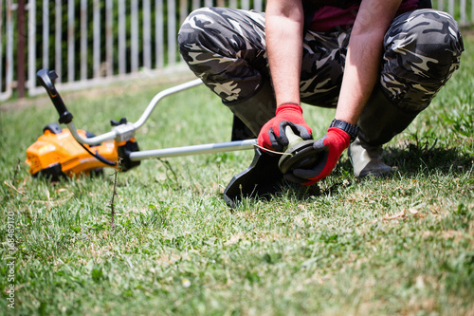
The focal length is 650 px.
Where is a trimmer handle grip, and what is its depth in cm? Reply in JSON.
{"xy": [54, 94], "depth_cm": 199.1}
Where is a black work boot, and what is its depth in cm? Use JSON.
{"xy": [376, 134], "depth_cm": 181.4}
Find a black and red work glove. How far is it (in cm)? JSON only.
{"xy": [325, 155], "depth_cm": 158.6}
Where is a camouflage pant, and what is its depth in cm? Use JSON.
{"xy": [323, 56], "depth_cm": 181.4}
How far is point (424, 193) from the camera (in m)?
1.627
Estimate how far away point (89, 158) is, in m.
2.219
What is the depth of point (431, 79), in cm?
164.0
